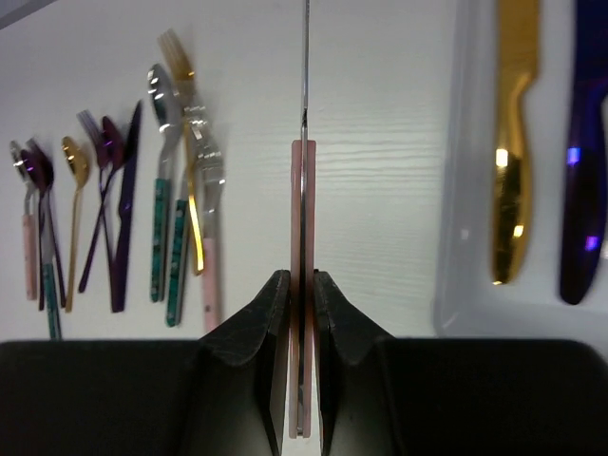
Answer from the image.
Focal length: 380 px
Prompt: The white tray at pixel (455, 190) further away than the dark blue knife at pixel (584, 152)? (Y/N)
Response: Y

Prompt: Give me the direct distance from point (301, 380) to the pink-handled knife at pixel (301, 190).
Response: 6.7 cm

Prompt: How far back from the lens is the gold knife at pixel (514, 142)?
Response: 18.4 cm

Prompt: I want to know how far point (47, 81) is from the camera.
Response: 47.6 cm

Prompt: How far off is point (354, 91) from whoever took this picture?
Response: 24.3 cm

